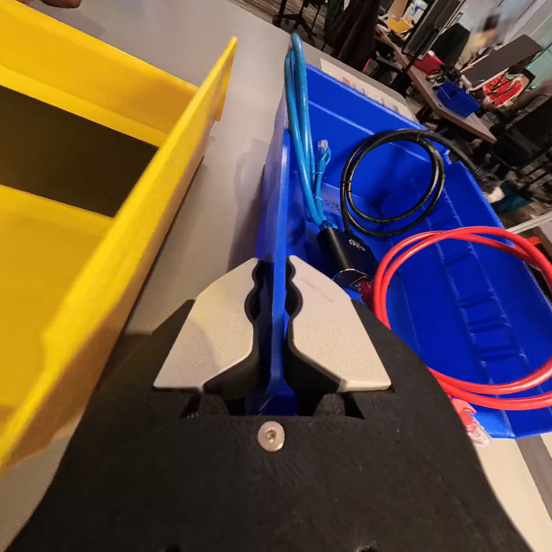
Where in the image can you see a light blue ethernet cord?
(301, 131)

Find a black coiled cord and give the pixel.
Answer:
(394,182)

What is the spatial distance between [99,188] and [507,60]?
10.459ft

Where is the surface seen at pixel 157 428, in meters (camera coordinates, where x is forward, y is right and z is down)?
(0.055, -0.028, 0.036)

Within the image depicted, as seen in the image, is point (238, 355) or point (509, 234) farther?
point (509, 234)

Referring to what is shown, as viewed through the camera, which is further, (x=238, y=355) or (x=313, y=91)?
(x=313, y=91)

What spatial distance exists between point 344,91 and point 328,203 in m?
0.11

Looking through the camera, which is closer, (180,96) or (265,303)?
(265,303)

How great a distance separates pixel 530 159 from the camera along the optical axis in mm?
2673

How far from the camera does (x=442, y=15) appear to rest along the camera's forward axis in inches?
55.07

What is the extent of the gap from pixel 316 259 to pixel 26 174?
0.23 meters

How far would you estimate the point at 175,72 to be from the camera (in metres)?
0.31

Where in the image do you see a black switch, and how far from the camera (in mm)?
[343,247], 201 mm

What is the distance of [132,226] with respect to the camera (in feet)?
0.28

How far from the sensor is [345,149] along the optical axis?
0.894 feet

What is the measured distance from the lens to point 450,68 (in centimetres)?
201.3

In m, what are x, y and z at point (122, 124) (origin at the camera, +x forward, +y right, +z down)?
(0.224, -0.149, -0.147)

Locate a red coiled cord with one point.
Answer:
[448, 322]

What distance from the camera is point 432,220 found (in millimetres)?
268

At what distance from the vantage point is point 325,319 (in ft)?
0.28

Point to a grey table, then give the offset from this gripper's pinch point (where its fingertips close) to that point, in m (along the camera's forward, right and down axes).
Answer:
(233, 185), offset (0.110, -0.046, -0.091)

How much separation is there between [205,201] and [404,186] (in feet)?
0.85

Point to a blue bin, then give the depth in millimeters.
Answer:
[448,268], 236 millimeters
